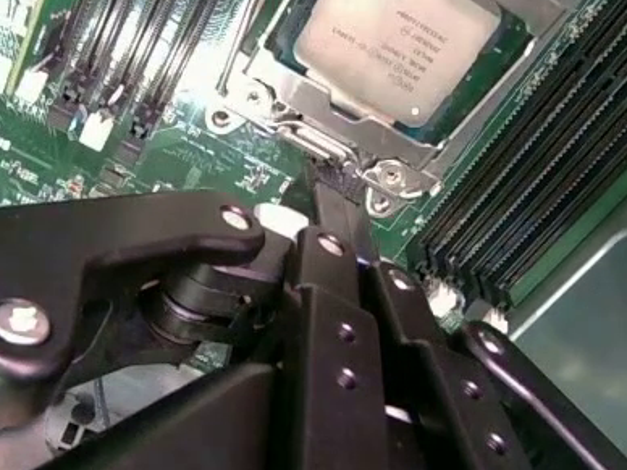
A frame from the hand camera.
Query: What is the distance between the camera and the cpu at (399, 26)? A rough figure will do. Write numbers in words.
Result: seventeen centimetres
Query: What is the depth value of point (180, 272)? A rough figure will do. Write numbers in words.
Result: eleven centimetres
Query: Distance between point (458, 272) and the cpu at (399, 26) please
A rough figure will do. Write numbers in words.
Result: eight centimetres
